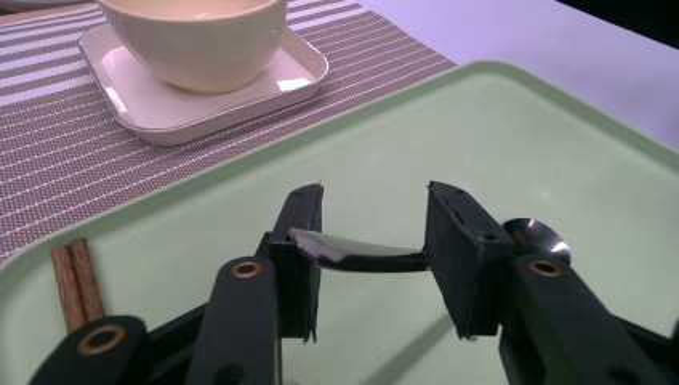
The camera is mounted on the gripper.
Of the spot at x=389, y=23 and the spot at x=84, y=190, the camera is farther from the spot at x=389, y=23.
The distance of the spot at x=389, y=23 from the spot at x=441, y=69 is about nine centimetres.
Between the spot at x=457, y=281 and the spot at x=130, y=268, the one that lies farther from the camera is the spot at x=130, y=268.
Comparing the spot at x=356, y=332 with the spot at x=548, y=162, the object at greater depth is the spot at x=548, y=162.
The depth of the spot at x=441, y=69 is thirty-one centimetres.
